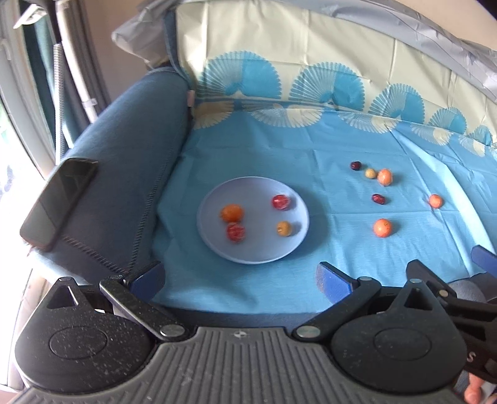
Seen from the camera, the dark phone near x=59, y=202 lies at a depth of 24.9 cm.
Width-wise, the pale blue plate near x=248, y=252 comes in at 20.1 cm.
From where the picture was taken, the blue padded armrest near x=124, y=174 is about 34.9 cm away.
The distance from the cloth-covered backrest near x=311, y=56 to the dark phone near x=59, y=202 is 73.8 cm.
